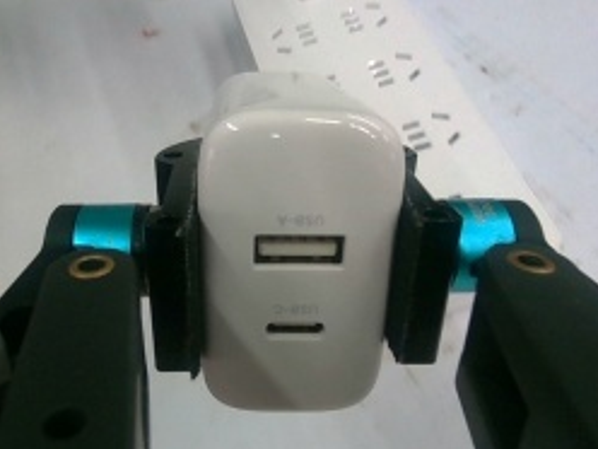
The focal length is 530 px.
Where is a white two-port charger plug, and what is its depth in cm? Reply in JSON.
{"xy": [300, 172], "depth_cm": 8.7}
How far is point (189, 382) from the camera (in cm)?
21.7
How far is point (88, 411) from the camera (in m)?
0.053
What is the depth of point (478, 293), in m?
0.079
